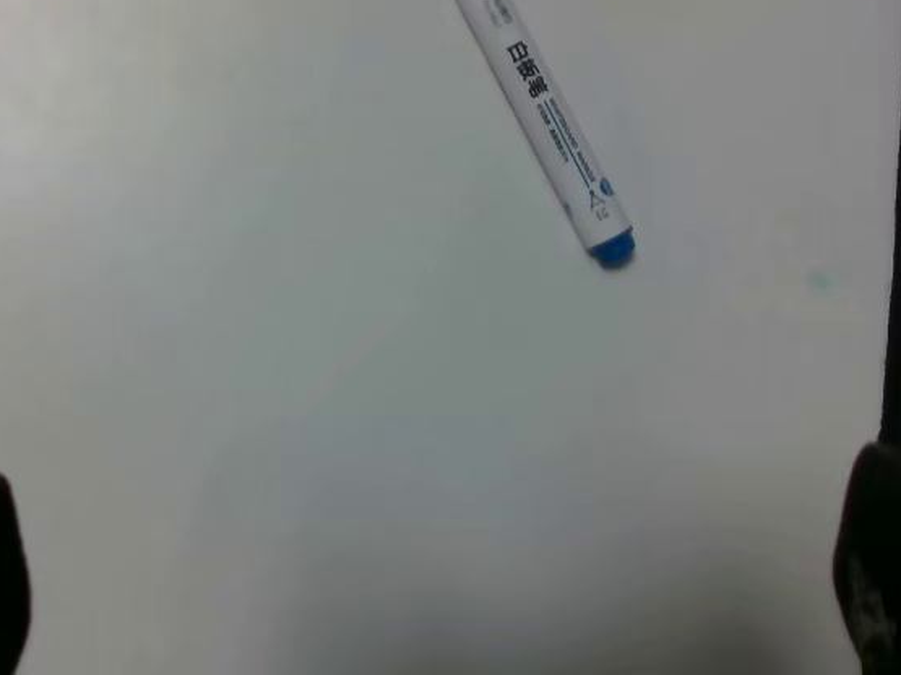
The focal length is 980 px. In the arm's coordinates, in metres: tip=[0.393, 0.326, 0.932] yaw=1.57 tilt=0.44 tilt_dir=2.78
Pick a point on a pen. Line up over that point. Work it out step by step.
Pen: at (570, 164)
Where the gripper would land: (306, 389)
Error right in the picture ~ 0.082 m
Error up in the picture ~ 0.070 m
Picture right, in the arm's axes = (cos(yaw), sin(yaw)) = (cos(1.57), sin(1.57)) = (0.001, 1.000)
Picture up, in the arm's axes = (-sin(yaw), cos(yaw)) = (-1.000, 0.001)
Move = error right * picture right + error up * picture up = 0.082 * (0.001, 1.000) + 0.070 * (-1.000, 0.001) = (-0.070, 0.082) m
Goal = tip + move = (0.393, 0.326) + (-0.070, 0.082) = (0.323, 0.408) m
Distance to move = sqrt((-0.070)**2 + 0.082**2) = 0.108 m
Lined up already (within 0.02 m)? 0.108 >= 0.02, so no
